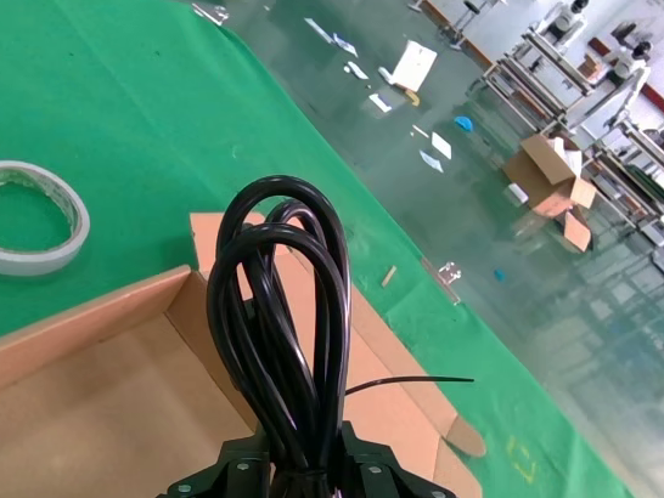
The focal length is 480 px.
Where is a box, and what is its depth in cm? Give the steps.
Location: (536, 169)
Opposite edges: (520, 149), (570, 207)
Size in the image = √((570 - 520)² + (207 - 149)²) = 77 px
Physical size ≈ 60.3 cm
Distance = focal length × physical size / size in the image = 480 × 60.3 / 77 = 375.9 cm
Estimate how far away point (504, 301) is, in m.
2.74
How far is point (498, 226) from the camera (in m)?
3.37
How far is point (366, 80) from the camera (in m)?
3.57
